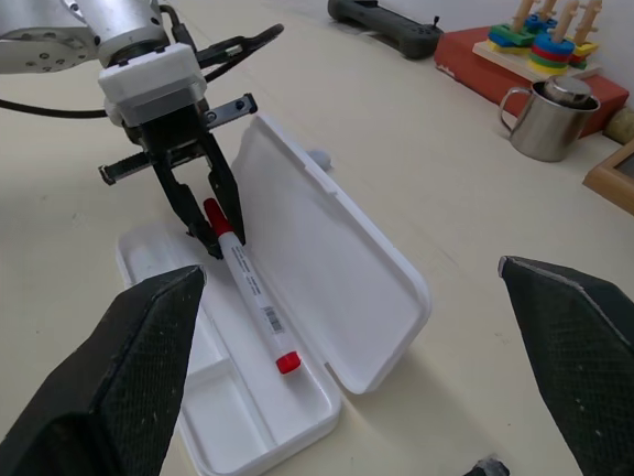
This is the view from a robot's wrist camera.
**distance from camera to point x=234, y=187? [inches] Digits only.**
12.0

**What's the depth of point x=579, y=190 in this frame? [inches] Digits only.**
19.0

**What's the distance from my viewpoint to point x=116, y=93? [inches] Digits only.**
8.6

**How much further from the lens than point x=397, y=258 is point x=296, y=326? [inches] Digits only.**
3.0

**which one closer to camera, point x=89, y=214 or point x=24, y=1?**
point x=24, y=1

